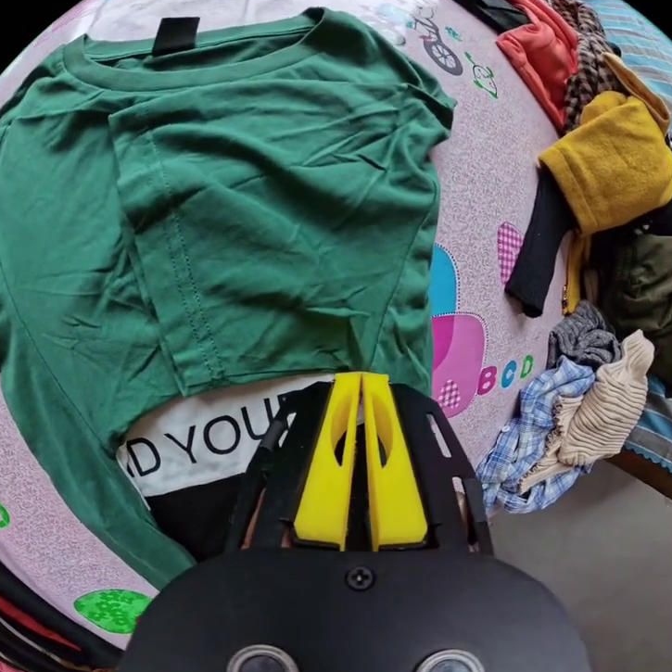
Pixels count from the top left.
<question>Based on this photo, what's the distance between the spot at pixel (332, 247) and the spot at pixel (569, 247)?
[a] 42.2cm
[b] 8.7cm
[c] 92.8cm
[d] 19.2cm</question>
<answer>[a]</answer>
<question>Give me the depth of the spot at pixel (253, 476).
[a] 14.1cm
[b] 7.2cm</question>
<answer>[b]</answer>
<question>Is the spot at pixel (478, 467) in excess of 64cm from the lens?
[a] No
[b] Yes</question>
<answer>[a]</answer>
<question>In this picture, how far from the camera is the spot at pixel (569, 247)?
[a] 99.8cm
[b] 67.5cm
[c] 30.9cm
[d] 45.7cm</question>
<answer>[c]</answer>
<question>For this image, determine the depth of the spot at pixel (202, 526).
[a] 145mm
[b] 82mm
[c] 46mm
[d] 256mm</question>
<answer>[a]</answer>
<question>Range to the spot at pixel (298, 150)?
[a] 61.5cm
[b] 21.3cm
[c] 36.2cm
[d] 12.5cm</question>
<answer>[d]</answer>
